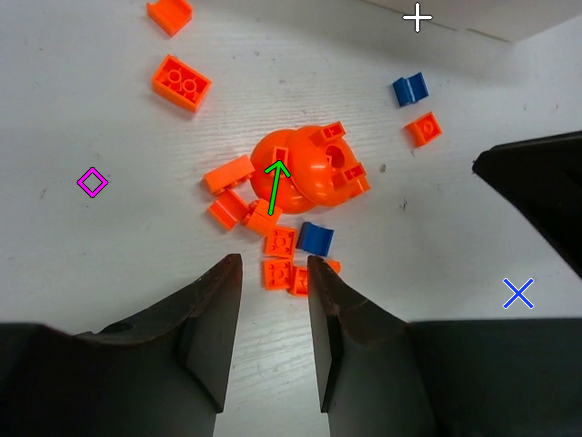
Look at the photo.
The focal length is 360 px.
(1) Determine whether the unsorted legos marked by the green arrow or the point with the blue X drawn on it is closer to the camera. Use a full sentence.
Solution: In the depth comparison of the unsorted legos marked by the green arrow and the point with the blue X drawn on it, the closer one is the unsorted legos marked by the green arrow.
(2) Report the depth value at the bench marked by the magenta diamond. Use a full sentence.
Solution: The depth at the bench marked by the magenta diamond is 168 mm.
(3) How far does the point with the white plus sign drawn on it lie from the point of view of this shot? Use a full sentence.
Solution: The estimated depth of the point with the white plus sign drawn on it from the camera is 227 mm.
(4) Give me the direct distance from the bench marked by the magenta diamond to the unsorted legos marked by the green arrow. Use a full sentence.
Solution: The unsorted legos marked by the green arrow lies at a distance from the bench marked by the magenta diamond of about 90 mm.
